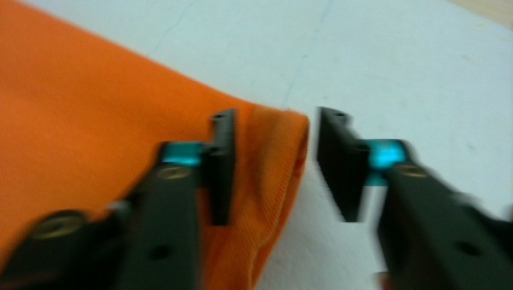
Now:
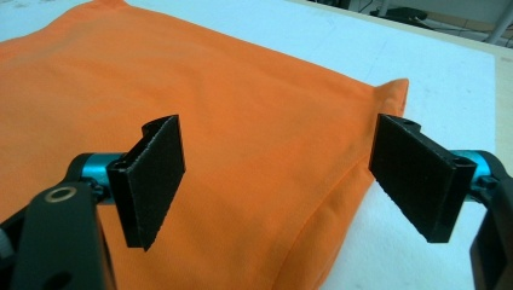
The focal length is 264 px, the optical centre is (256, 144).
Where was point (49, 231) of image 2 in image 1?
on the gripper
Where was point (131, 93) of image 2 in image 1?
out of view
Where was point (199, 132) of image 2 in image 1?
out of view
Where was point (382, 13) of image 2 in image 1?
out of view
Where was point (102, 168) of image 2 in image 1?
on the gripper
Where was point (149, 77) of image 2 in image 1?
out of view
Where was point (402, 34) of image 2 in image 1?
out of view
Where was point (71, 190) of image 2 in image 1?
on the gripper
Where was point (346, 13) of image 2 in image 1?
out of view
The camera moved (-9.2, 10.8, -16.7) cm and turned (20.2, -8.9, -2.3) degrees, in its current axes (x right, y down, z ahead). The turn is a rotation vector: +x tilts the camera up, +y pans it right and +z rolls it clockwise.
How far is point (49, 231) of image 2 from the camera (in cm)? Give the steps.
In image 1: it moves with the camera, so can't triangulate
Depth by eye ≈ 5.4 cm
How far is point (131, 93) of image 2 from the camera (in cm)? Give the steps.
In image 1: out of view, so can't triangulate
Depth by eye ≈ 24.5 cm
